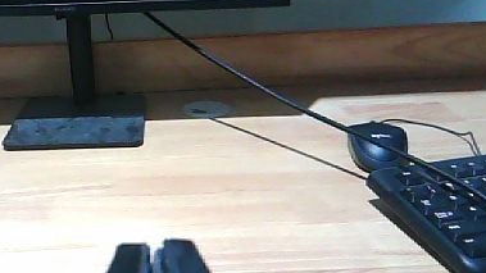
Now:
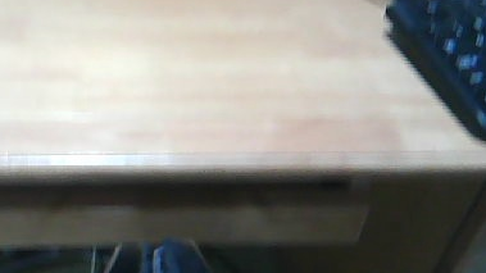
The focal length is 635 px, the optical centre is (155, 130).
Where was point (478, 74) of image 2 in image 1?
[456, 223]
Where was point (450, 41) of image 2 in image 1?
[427, 198]
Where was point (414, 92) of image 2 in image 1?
[404, 246]
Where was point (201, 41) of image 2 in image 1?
[207, 214]
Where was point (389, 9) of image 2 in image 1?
[369, 177]
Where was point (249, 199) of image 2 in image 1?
out of view
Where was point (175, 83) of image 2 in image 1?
hidden
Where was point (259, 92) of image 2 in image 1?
[262, 252]
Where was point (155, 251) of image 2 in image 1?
on the gripper
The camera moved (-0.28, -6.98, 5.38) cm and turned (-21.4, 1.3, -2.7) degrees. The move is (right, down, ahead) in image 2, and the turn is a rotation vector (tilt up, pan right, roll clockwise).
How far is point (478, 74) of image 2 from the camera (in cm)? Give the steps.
Match in image 1: (456, 223)
Lens distortion: small
With the camera's turn undone = (456, 223) rotated by (21.4, -1.3, 2.7) degrees = (443, -3)
Parallax in y = -3 - 74 = -77 px
Pixels from centre = -3 - 130 = -133 px
Depth = (focal length * move down - pixels from centre * move ahead) / parallax = (635 * (-6.98) - (-133) * 5.38) / (-77) = (-4432.3 - (-715.54)) / (-77) = -3716.76 / (-77) = 48.3 cm
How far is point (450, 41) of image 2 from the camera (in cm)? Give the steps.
Match in image 1: (427, 198)
Lens distortion: small
With the camera's turn undone = (427, 198) rotated by (21.4, -1.3, 2.7) degrees = (419, -30)
Parallax in y = -30 - 41 = -71 px
Pixels from centre = -30 - 130 = -160 px
Depth = (focal length * move down - pixels from centre * move ahead) / parallax = (635 * (-6.98) - (-160) * 5.38) / (-71) = (-4432.3 - (-860.8)) / (-71) = -3571.5 / (-71) = 50.3 cm
